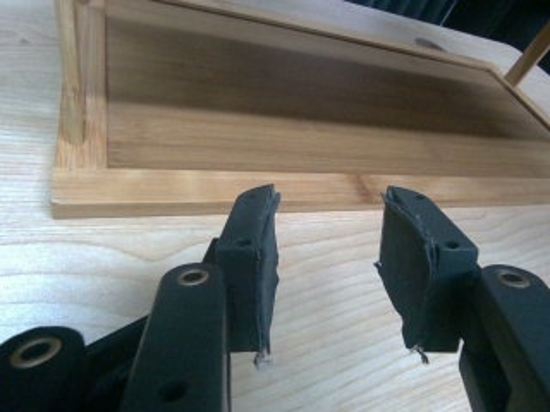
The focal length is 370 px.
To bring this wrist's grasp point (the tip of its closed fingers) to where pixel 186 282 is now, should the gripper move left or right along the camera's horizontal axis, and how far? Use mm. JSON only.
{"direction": "left", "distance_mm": 33}

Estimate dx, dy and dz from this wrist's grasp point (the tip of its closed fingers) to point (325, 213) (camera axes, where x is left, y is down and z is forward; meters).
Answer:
(-0.012, -0.003, 0.093)

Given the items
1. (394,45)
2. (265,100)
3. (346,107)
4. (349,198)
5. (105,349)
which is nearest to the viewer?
(105,349)

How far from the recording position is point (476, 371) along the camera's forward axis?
68 mm

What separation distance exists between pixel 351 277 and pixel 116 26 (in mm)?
225

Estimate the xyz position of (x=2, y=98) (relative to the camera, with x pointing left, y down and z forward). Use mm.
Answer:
(134, -53, 191)

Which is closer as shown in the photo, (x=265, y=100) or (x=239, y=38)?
(x=265, y=100)

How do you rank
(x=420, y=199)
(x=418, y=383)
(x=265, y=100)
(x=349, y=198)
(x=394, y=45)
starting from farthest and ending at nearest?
1. (x=394, y=45)
2. (x=265, y=100)
3. (x=349, y=198)
4. (x=418, y=383)
5. (x=420, y=199)

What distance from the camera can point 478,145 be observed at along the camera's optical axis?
1.019ft

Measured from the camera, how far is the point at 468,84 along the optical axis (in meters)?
0.396

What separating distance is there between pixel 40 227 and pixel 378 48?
1.145 feet

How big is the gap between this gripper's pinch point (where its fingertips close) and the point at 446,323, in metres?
0.045

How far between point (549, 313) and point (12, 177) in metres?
0.191

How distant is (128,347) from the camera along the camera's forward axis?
6.9cm

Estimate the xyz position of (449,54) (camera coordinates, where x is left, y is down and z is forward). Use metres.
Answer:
(-0.208, -0.181, 0.432)

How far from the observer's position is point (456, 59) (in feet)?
1.410

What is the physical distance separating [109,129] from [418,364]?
186 mm

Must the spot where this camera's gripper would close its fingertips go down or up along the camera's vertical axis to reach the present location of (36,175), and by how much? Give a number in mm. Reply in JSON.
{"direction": "up", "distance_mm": 21}

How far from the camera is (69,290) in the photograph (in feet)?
0.459

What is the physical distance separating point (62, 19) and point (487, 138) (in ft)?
1.072

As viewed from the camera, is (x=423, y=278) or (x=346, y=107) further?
(x=346, y=107)

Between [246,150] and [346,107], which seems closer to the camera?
[246,150]

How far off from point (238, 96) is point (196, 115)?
0.124 ft

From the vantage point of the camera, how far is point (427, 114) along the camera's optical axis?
31.7cm

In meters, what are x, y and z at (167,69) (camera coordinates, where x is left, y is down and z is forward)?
(0.068, -0.087, 0.242)

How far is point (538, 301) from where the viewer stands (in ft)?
0.199

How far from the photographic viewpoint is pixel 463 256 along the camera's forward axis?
73 mm
